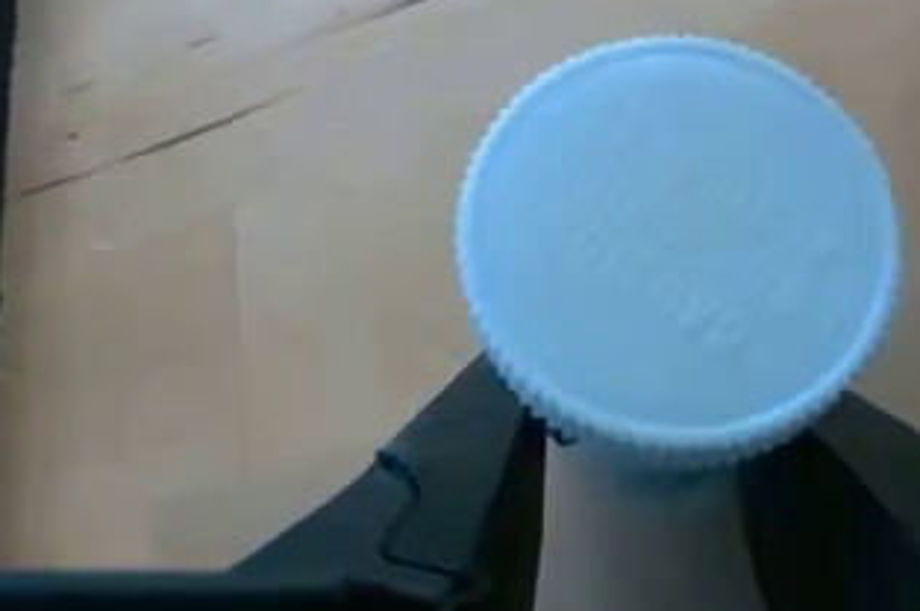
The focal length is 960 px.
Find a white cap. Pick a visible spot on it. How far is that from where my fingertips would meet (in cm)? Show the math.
Where the fingertips would meet: at (656, 388), depth ≈ 11.0 cm
White cap: at (674, 204), depth ≈ 6.4 cm
Ahead = object depth - fingertip depth = 6.4 - 11.0 = -4.6 cm
Right of the fingertips ≈ -0.3 cm
Down from the fingertips ≈ -2.0 cm
Distance = √(ahead² + right² + down²) = √((-4.6)² + (-0.3)² + (-2.0)²) = 5.0 cm
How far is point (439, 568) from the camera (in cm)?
5.9
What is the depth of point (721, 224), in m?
0.06
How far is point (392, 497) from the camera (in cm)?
6.8
